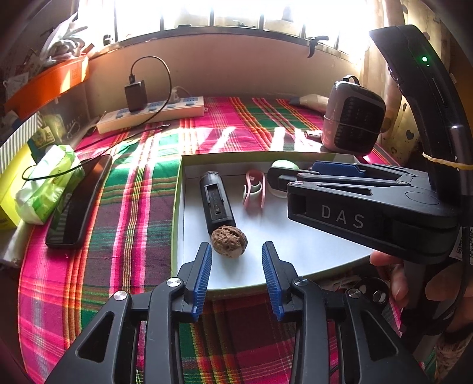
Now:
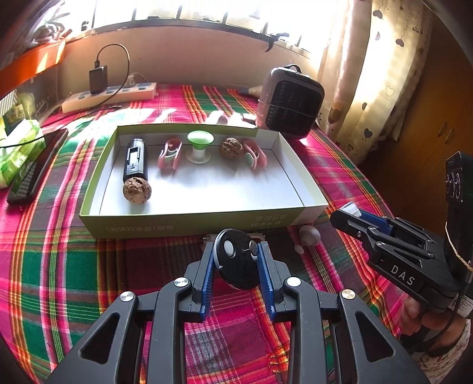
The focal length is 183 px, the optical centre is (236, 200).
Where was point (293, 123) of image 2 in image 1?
[360, 141]
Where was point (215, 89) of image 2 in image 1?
[264, 100]
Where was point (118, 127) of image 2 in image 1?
[183, 157]
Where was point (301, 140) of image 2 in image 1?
[364, 157]
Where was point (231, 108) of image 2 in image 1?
[290, 123]
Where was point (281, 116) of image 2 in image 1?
[349, 134]
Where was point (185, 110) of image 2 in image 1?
[245, 127]
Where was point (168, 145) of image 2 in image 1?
[250, 178]
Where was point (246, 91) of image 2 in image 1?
[297, 101]
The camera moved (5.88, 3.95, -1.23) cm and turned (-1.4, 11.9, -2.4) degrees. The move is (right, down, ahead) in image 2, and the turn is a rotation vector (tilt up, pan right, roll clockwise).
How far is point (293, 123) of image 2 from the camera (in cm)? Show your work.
In image 1: (360, 141)
Lens distortion: too large to triangulate
Depth by eye ~ 30.4 cm
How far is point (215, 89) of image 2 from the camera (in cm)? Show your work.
In image 1: (264, 100)
Lens distortion: too large to triangulate
Depth by eye ~ 46.5 cm
